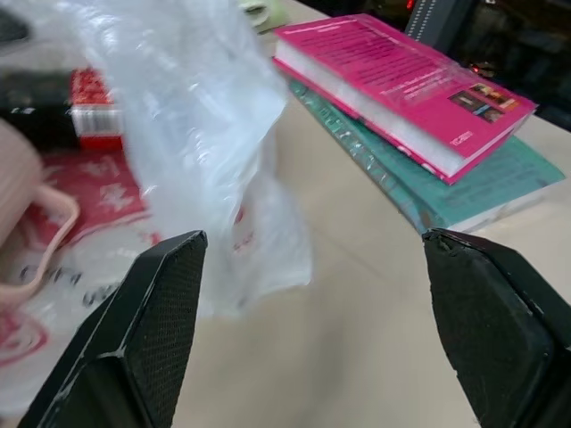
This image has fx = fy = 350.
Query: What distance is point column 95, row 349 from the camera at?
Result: 2.2 inches.
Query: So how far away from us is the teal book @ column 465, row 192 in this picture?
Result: 11.5 inches.
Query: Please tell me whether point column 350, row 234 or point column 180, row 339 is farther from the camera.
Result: Point column 350, row 234.
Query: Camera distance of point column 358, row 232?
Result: 11.1 inches.
